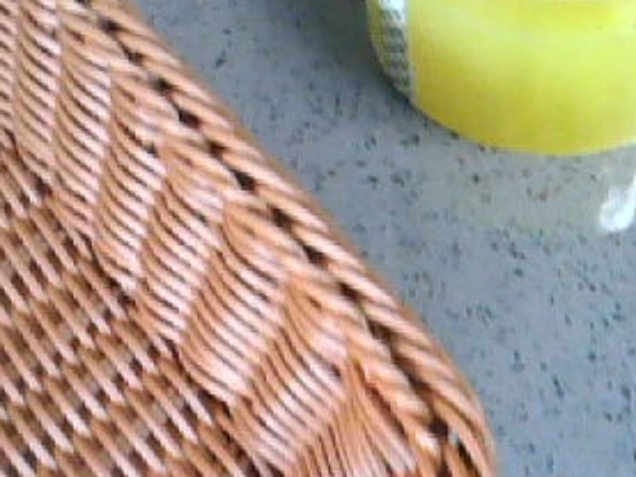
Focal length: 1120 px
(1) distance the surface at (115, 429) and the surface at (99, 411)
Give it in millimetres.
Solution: 6 mm.
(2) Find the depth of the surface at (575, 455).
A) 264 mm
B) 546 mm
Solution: A) 264 mm
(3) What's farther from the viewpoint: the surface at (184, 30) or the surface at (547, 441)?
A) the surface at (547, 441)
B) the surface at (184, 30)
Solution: B) the surface at (184, 30)
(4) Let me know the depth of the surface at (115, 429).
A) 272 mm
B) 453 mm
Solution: A) 272 mm
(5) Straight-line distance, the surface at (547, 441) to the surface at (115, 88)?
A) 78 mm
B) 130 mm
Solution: B) 130 mm
